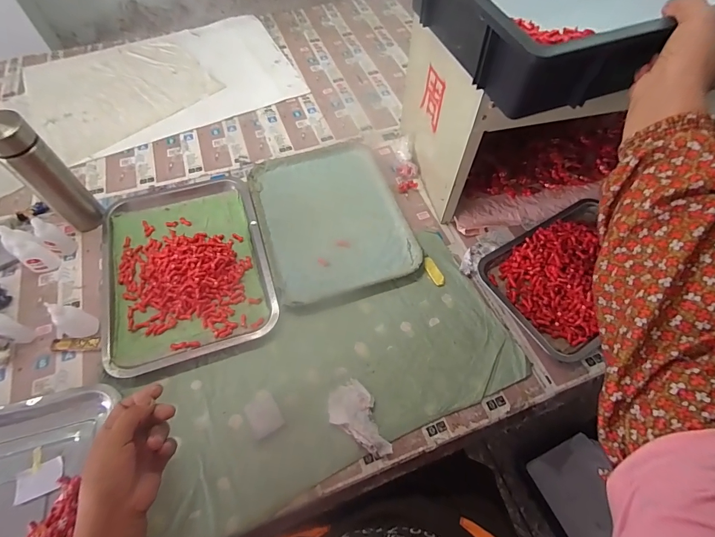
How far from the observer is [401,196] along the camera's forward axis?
0.74 metres

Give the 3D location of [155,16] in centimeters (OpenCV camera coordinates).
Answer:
(-108.3, -135.0, 195.7)

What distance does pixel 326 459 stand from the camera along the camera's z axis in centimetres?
48.7

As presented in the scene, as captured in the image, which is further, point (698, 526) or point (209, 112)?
point (209, 112)

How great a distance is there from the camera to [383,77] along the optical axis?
947mm

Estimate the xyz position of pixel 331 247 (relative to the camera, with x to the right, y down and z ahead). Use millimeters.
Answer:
(-48, -39, 676)

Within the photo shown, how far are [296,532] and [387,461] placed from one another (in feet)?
0.49

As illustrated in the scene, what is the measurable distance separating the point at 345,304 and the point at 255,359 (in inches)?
6.47

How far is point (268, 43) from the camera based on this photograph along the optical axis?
1.01m

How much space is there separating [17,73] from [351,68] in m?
0.86

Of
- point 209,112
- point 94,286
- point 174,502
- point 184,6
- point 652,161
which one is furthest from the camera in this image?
point 184,6

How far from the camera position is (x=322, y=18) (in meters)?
1.09

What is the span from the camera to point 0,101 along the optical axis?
876 mm

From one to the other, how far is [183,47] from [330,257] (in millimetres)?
800

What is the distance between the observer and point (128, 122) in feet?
2.81

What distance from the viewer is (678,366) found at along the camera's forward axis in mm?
261

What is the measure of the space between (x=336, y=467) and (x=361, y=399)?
3.67 inches

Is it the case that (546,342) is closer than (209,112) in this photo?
Yes

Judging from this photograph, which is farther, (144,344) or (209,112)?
(209,112)

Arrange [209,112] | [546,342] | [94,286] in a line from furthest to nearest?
[209,112] > [94,286] > [546,342]

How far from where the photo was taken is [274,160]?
2.531ft

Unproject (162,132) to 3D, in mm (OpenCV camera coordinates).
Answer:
(-444, -310, 834)

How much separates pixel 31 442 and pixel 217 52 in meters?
0.96
